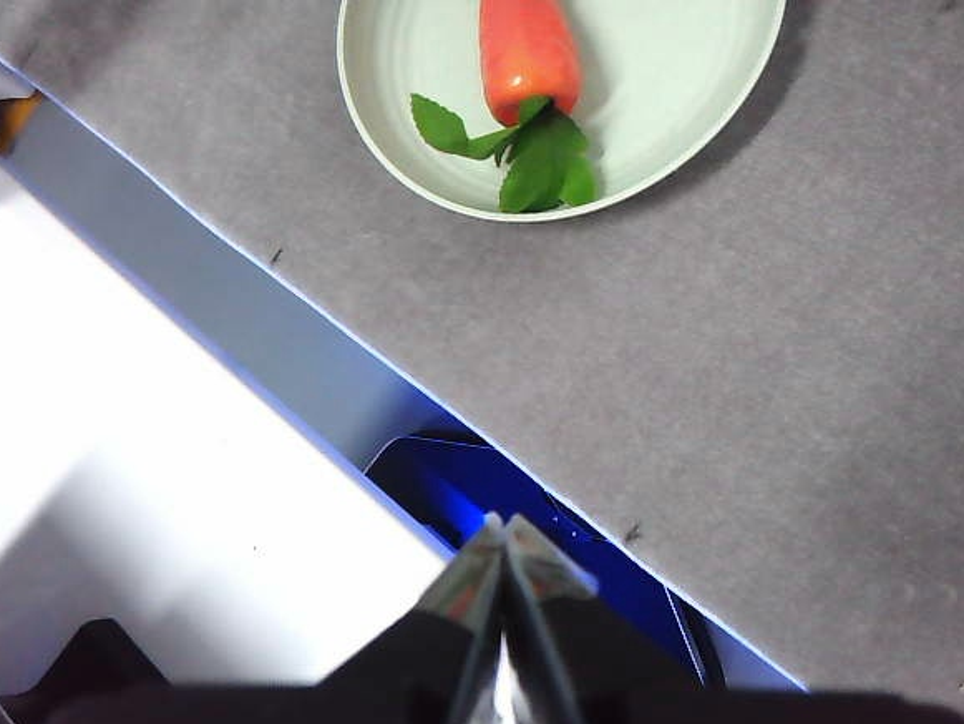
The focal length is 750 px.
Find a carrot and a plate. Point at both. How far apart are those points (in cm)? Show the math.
Carrot: pixel (523, 34), depth ≈ 31.2 cm
Plate: pixel (671, 67), depth ≈ 33.1 cm
Difference in the image plane ≈ 6.6 cm
Depth difference = 33.1 - 31.2 = 1.9 cm
Straight-line distance = sqrt(difference in the image plane^2 + depth difference^2) = sqrt(6.6^2 + 1.9^2) = 6.9 cm
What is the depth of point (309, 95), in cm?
38.4
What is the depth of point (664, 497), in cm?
30.7
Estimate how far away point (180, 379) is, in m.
0.385
